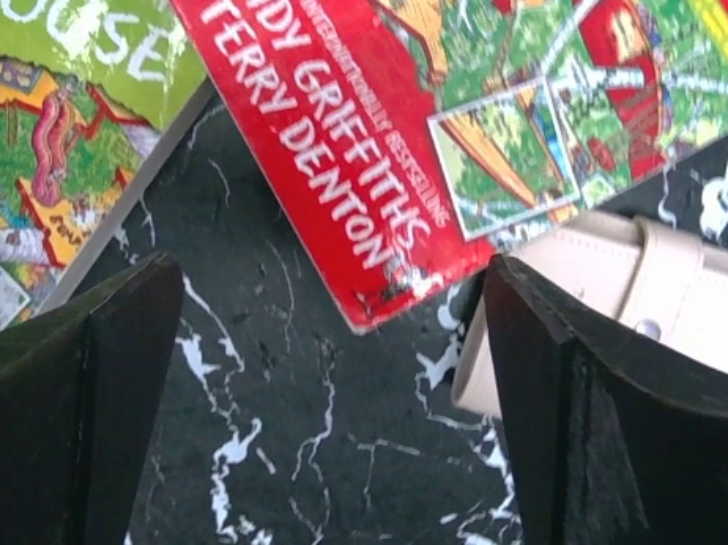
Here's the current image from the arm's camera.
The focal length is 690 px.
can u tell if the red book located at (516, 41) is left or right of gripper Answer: right
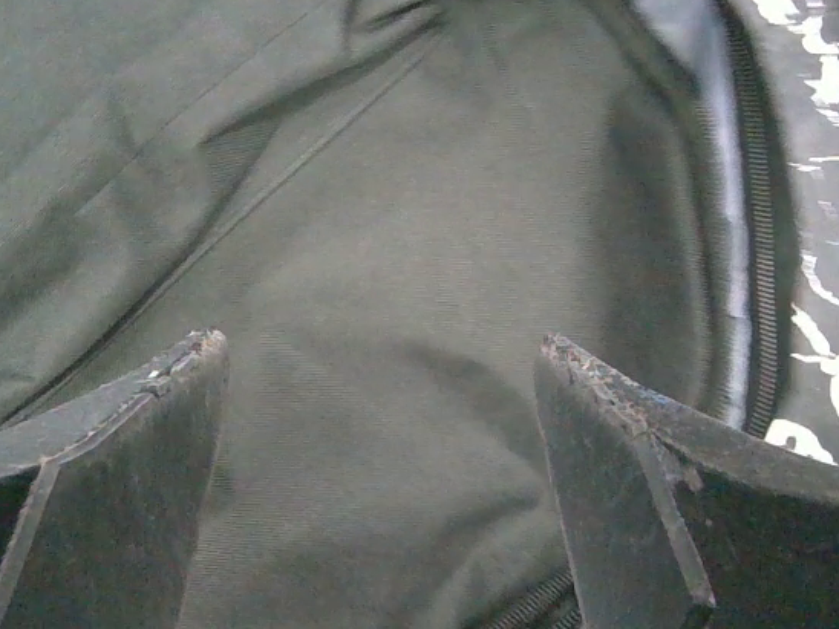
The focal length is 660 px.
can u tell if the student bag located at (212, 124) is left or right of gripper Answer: left
